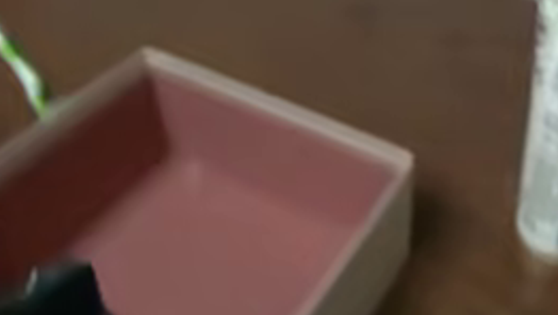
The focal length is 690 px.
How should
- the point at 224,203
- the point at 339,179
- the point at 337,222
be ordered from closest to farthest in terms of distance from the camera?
the point at 339,179, the point at 337,222, the point at 224,203

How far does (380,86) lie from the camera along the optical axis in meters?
0.545

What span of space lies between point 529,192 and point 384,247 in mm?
88

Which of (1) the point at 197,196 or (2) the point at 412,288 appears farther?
(1) the point at 197,196

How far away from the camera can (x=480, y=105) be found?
51.8cm

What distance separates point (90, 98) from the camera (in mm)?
428

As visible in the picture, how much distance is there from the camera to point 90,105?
1.410ft

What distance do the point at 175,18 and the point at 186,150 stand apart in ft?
0.576

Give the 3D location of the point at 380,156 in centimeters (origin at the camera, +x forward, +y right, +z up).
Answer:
(37.7, 5.6, 0.0)

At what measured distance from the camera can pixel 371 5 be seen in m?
0.620

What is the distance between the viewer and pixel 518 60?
0.550 metres

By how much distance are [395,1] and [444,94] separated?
0.443 ft

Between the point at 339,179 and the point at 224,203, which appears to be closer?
the point at 339,179

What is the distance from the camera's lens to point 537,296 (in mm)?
403

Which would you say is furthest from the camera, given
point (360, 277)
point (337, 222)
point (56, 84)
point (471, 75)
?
point (56, 84)

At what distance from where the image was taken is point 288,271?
0.436 metres

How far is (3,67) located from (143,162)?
0.615 ft

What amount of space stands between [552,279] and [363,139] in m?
0.149

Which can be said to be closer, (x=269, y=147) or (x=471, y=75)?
(x=269, y=147)

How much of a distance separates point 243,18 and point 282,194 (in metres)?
0.216

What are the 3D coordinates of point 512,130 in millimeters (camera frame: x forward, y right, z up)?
(497, 174, 18)

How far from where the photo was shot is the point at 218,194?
1.592 ft

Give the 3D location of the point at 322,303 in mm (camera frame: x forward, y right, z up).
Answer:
(322, 21, -65)
